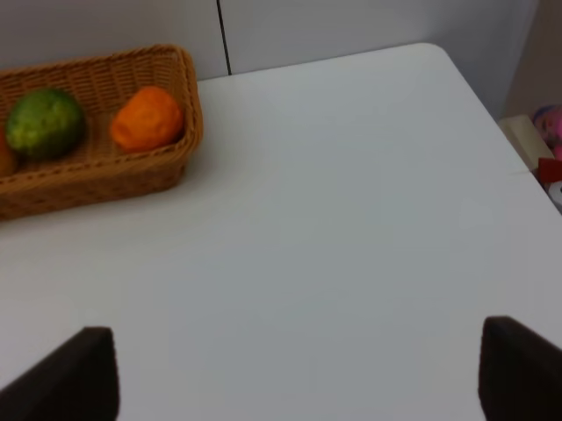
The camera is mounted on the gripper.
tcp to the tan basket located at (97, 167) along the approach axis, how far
36.5 centimetres
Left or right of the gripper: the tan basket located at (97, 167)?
Left
